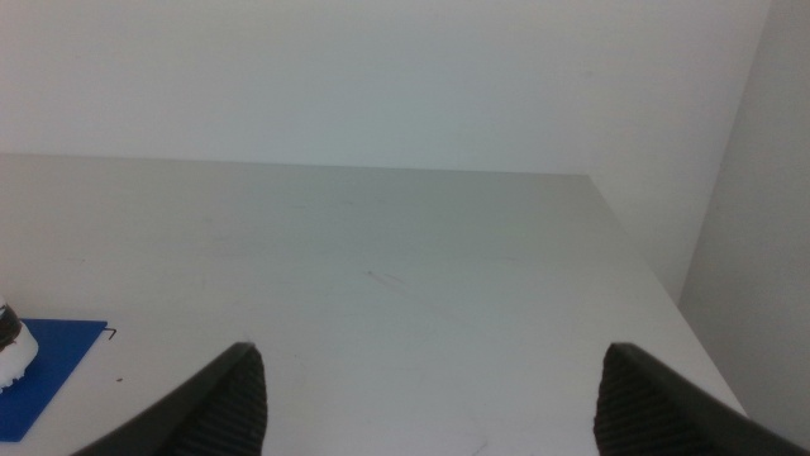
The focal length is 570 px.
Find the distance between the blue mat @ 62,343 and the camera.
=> About 37.2 centimetres.
